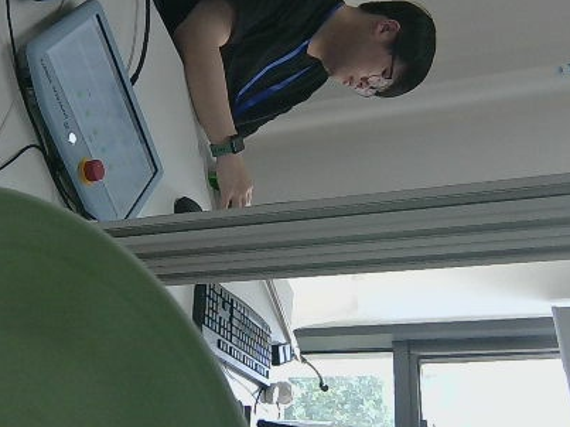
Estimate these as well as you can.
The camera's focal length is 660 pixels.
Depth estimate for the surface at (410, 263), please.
19.6 inches
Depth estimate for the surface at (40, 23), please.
33.2 inches
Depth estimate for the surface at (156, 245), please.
20.1 inches
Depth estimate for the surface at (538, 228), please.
17.8 inches
